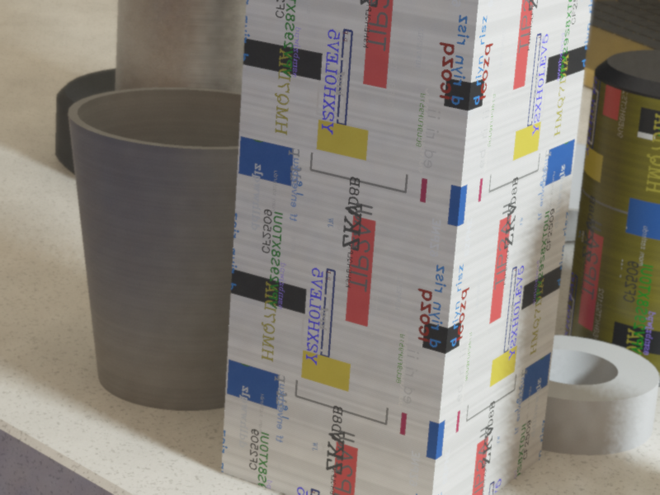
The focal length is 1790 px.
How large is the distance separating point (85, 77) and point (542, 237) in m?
0.409

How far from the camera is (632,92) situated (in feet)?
2.032

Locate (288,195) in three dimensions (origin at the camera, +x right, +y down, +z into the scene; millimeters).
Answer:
(-12, -15, 514)

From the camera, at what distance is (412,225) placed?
0.494 m

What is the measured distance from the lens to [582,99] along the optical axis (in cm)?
108.0

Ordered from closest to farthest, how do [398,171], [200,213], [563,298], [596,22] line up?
[398,171] < [200,213] < [563,298] < [596,22]

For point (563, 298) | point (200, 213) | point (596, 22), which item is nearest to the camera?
point (200, 213)

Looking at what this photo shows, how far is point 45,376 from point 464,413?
6.62 inches

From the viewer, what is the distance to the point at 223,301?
1.907 feet

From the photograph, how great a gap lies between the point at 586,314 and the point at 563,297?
79 millimetres

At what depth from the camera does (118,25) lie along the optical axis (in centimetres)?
85.6

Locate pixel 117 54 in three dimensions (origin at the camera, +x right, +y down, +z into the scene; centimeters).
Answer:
(-10.2, -9.3, 86.1)

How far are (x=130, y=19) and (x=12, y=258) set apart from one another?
160 mm

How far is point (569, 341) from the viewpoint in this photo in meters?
0.629

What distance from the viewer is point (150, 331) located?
1.916ft

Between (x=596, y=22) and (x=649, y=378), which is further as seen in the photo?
(x=596, y=22)

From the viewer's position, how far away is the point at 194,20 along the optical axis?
0.824m

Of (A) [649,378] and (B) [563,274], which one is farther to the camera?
(B) [563,274]

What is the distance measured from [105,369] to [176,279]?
51 mm

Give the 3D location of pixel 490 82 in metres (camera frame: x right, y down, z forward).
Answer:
(0.043, -0.045, 0.484)

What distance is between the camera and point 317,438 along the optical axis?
20.81 inches

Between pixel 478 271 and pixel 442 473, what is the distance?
0.197 feet

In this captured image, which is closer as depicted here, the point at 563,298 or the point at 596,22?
the point at 563,298
